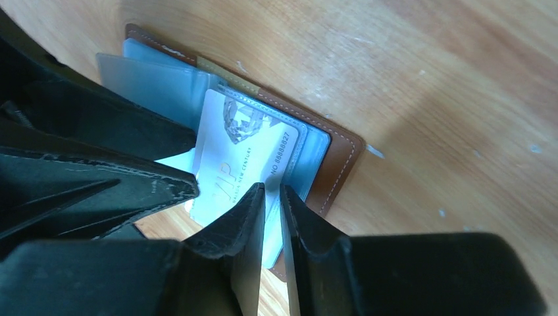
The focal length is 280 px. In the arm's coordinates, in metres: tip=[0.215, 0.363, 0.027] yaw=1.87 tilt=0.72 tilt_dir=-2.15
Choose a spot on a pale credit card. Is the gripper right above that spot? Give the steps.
Pale credit card: at (245, 144)
Spot straight below the gripper: (268, 187)
Error right in the picture ~ -0.013 m
Error up in the picture ~ 0.023 m
Picture right, in the arm's axes = (cos(yaw), sin(yaw)) = (cos(1.87), sin(1.87)) = (-0.295, 0.956)
Picture up, in the arm's axes = (-sin(yaw), cos(yaw)) = (-0.956, -0.295)
Move = error right * picture right + error up * picture up = -0.013 * (-0.295, 0.956) + 0.023 * (-0.956, -0.295) = (-0.018, -0.019) m
Target = tip + move = (0.215, 0.363) + (-0.018, -0.019) = (0.197, 0.344) m
Distance to move = sqrt((-0.018)**2 + (-0.019)**2) = 0.026 m
Lined up (within 0.02 m)? 0.026 >= 0.02, so no
